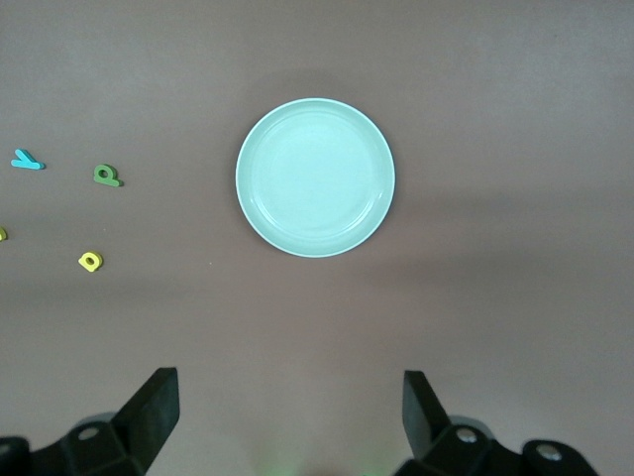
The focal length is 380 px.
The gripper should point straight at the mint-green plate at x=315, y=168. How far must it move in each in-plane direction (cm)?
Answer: 0.9 right, 11.2 up
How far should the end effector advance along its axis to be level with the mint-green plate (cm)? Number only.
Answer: 34.5
